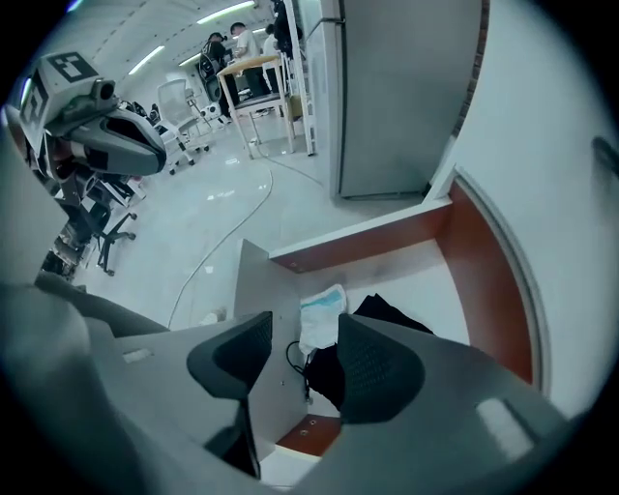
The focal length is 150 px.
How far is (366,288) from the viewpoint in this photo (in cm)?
23.6

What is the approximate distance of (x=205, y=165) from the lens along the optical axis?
112.0 centimetres

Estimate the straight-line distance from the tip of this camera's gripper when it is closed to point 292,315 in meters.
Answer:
0.158

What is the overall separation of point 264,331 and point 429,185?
35.84 inches

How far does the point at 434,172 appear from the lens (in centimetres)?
54.9

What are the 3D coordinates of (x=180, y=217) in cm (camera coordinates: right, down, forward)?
(-86.3, -17.7, 79.0)

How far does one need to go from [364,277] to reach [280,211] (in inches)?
21.87

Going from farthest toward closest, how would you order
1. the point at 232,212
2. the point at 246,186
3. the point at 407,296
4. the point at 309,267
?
the point at 246,186 → the point at 232,212 → the point at 309,267 → the point at 407,296

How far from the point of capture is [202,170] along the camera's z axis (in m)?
1.077

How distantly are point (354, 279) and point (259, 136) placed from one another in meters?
1.673

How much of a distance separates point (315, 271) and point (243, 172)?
0.982m

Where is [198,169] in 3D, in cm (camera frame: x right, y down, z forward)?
(-104.1, -69.8, 110.6)

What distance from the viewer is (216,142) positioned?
1.440m

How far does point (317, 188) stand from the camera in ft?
2.493

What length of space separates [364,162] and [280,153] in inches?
30.08

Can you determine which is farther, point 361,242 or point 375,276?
point 375,276

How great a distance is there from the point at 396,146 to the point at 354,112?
8.69 inches

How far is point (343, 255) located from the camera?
0.784 ft

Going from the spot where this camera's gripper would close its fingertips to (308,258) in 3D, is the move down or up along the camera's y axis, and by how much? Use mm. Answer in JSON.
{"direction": "up", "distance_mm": 28}

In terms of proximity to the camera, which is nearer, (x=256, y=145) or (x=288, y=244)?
(x=288, y=244)

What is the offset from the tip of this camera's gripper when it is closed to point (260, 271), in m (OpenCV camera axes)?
(-0.063, -0.012, 0.098)

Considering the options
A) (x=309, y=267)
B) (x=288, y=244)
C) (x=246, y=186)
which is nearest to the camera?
(x=309, y=267)

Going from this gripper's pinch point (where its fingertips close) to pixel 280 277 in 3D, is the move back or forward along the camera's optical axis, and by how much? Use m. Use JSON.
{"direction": "forward", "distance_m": 0.136}

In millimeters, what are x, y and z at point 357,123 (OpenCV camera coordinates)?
(159, -393, 386)

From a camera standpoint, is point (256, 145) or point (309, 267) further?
point (256, 145)

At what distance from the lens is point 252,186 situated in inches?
32.83

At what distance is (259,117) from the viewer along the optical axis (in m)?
1.782
